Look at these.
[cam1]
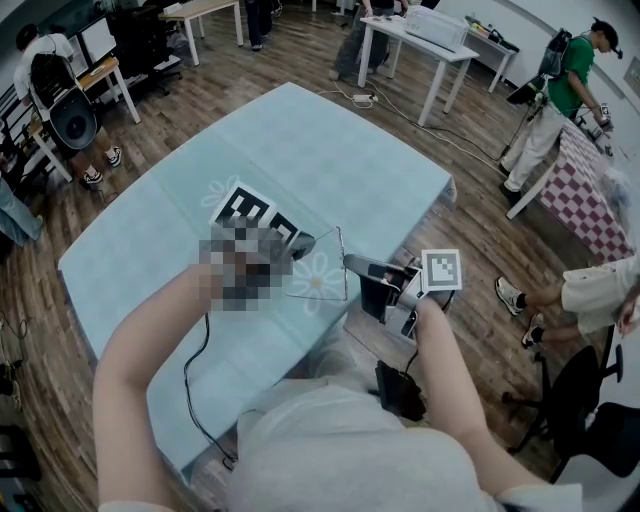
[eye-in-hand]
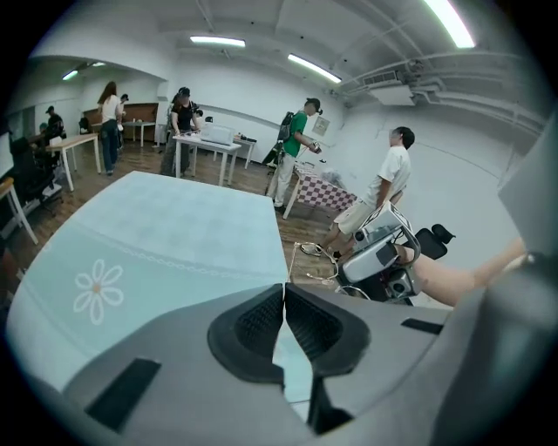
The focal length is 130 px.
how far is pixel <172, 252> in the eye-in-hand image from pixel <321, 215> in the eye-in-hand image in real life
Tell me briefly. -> About 2.78 metres.
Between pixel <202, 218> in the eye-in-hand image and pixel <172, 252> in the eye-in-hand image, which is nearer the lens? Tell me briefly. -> Pixel <172, 252> in the eye-in-hand image is nearer.
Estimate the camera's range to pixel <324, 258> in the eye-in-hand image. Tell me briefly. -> 1.75 metres or so.
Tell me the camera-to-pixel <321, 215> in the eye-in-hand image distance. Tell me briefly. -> 2.80 metres from the camera.
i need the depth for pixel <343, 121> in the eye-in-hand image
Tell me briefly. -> Approximately 3.62 metres.
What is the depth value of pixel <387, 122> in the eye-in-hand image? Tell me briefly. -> Approximately 2.13 metres.
